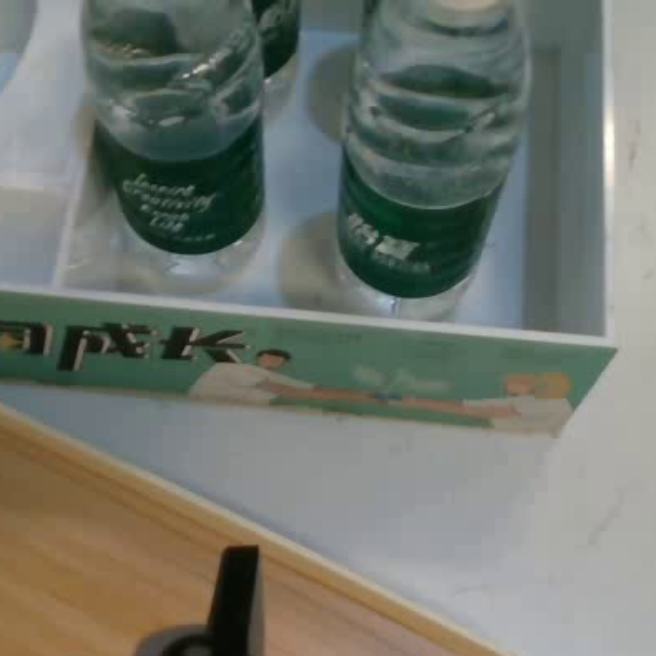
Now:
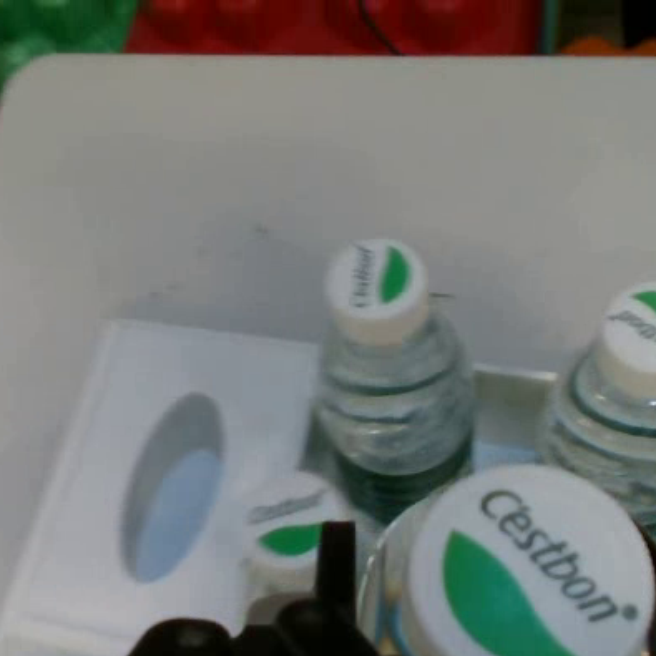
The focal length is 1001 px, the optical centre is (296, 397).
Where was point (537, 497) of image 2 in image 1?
out of view
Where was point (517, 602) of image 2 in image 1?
out of view
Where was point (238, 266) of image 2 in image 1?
out of view
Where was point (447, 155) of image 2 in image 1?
out of view
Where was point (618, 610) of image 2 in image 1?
out of view
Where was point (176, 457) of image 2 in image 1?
out of view
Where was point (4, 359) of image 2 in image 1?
out of view
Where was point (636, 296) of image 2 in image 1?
out of view
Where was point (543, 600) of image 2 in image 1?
out of view
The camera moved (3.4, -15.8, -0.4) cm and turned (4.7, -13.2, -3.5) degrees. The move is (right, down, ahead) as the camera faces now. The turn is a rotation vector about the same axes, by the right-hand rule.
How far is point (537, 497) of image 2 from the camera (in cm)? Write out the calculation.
In image 1: out of view, so can't triangulate
Depth ≈ 15.6 cm
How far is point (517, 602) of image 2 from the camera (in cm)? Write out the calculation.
In image 1: out of view, so can't triangulate
Depth ≈ 14.5 cm
